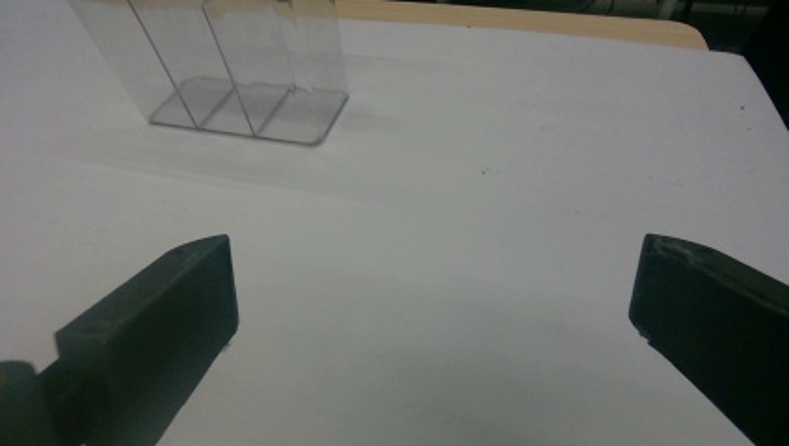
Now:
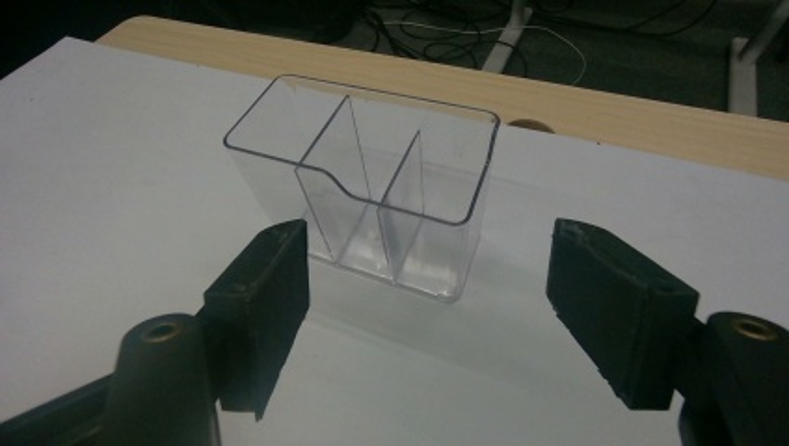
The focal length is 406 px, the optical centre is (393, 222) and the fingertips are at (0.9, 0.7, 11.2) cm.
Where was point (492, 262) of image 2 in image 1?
[358, 115]
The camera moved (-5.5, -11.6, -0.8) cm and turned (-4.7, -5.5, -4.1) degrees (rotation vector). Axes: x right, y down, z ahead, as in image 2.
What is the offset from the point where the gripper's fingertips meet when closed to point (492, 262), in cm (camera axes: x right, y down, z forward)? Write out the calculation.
Match in image 1: (358, 115)
Lens distortion: small
With the camera's turn undone = (358, 115) rotated by (4.7, 5.5, 4.1) degrees = (406, 78)
Parallax in y = 78 - 262 = -184 px
Pixels from centre = 78 - 222 = -144 px
Depth = (focal length · move down - pixels from centre · move ahead) / parallax = (406 · (-11.6) - (-144) · (-0.8)) / (-184) = (-4709.6 - 115.2) / (-184) = -4824.8 / (-184) = 26.2 cm
Right of the camera = (x - centre x) · depth / focal length = (492 - 393) · 26.2 / 406 = 6.4 cm
Down from the camera = (y - centre y) · depth / focal length = (262 - 222) · 26.2 / 406 = 2.6 cm
From the fingertips = (right, down, depth) - fingertips = (6.4, 2.6, 26.2) - (0.9, 0.7, 11.2) = (5.5, 1.9, 15.0) cm
Between the fingers? no
